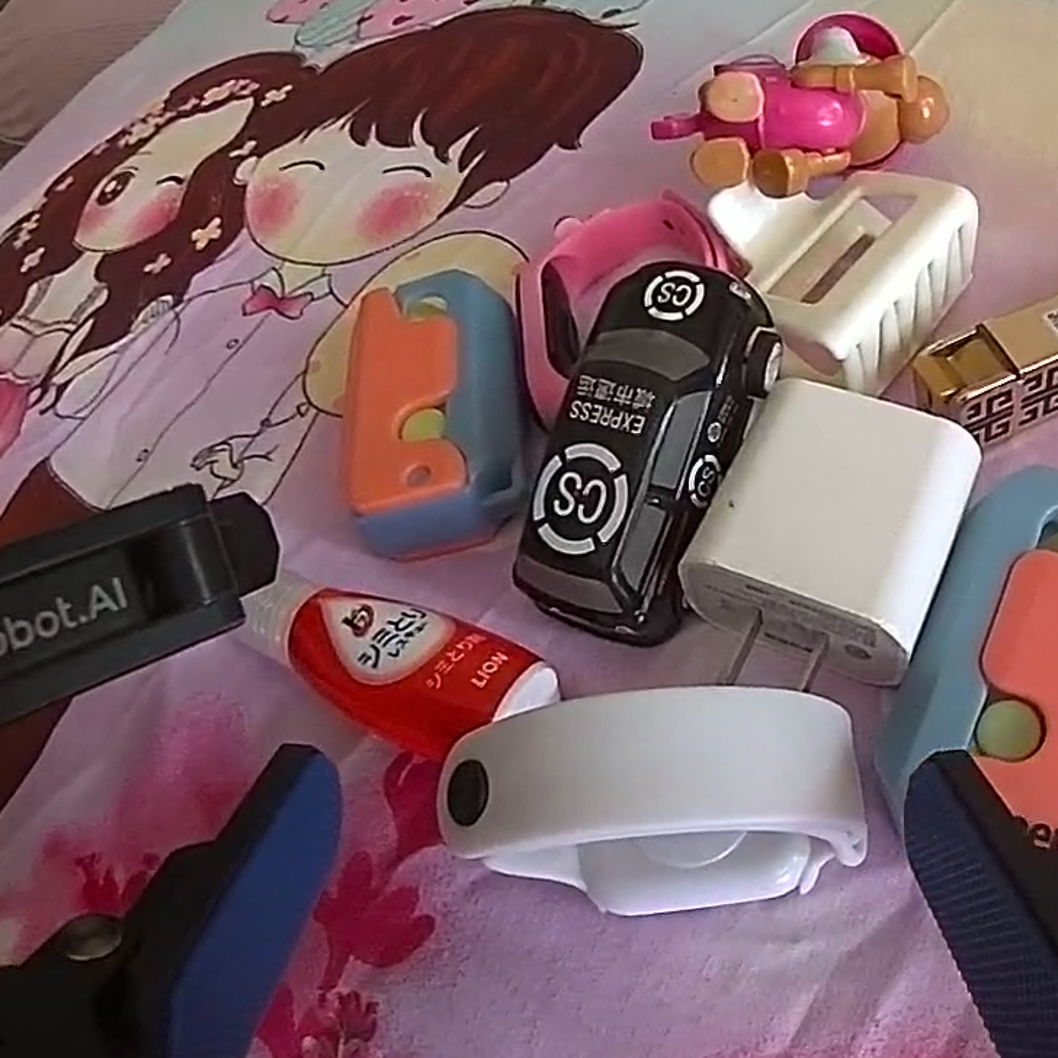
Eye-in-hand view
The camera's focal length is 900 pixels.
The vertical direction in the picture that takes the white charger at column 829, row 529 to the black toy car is up.
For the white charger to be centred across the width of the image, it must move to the left.
